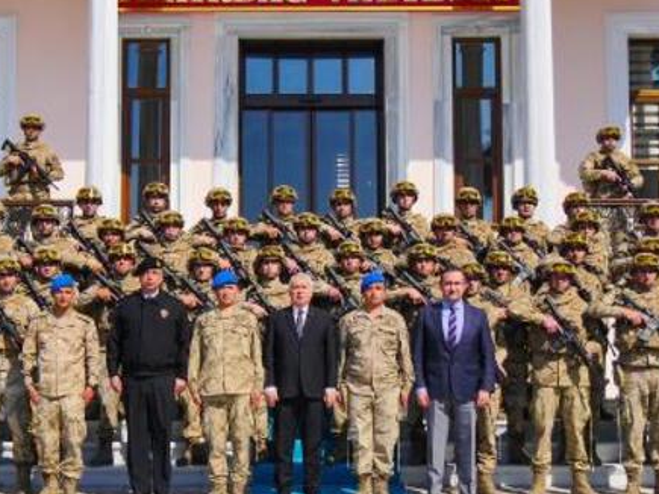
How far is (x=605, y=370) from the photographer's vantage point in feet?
32.4

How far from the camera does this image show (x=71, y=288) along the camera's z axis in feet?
28.2

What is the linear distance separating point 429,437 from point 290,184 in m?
6.20

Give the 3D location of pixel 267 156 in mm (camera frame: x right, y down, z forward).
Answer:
(-753, -1092, 14463)

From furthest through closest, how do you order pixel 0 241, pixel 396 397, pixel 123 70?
pixel 123 70 > pixel 0 241 > pixel 396 397

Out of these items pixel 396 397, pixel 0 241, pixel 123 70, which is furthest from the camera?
pixel 123 70

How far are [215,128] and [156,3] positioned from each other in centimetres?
159

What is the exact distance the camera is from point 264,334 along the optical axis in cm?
899

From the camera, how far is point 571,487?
9.29 meters

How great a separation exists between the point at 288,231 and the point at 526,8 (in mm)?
3778

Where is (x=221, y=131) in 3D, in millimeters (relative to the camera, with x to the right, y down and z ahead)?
(-1260, -1357, 13950)

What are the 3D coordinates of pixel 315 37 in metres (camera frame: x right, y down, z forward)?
(-0.16, -2.49, 14.20)

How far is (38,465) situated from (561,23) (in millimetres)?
8394

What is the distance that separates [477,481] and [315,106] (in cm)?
661

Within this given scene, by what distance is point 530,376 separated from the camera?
30.1 ft

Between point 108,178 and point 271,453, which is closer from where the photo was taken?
point 271,453

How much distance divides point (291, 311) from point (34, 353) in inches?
75.3

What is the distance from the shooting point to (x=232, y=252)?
10.1 metres

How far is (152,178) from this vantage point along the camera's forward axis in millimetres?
13960

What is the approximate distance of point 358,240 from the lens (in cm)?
1040

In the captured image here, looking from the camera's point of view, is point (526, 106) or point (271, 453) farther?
point (526, 106)

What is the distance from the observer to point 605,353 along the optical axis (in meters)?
9.74
